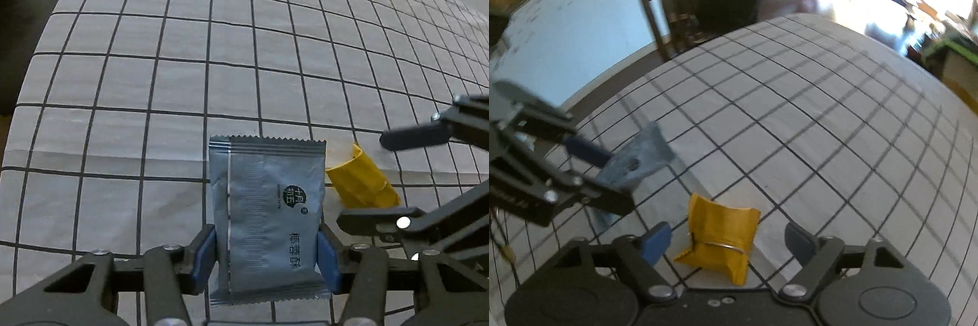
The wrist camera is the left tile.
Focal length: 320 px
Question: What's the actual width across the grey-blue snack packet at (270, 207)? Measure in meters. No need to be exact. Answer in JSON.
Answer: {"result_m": 0.05}

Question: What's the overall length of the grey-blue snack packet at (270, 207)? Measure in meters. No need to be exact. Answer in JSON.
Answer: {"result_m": 0.08}

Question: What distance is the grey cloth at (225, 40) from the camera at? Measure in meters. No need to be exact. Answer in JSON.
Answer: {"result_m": 0.25}

